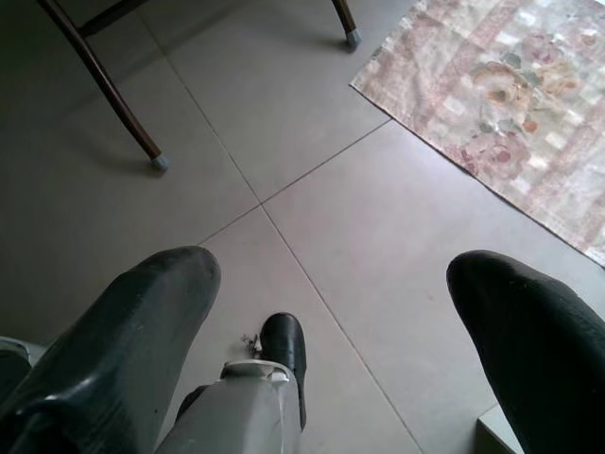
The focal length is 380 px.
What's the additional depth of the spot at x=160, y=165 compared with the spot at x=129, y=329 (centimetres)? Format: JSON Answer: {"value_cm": 63.6}
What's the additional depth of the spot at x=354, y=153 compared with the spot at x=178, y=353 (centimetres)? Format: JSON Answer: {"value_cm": 60.3}
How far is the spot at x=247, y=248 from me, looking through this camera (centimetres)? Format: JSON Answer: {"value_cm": 67.8}
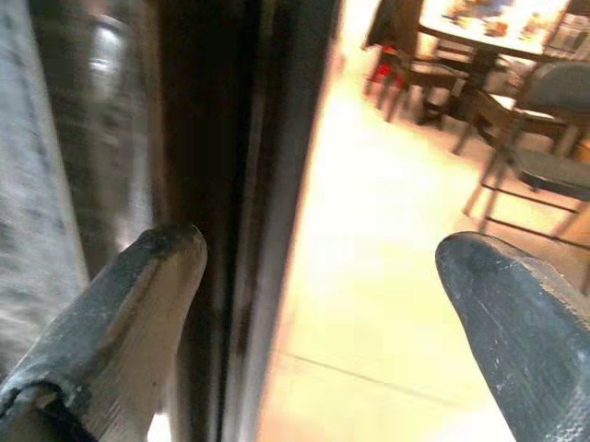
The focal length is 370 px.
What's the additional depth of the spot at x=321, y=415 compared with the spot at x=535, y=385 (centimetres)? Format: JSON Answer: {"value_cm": 77.9}
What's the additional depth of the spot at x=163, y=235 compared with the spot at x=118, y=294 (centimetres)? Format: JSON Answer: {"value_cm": 2.1}
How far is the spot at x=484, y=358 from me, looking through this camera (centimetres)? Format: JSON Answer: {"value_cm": 8.1}
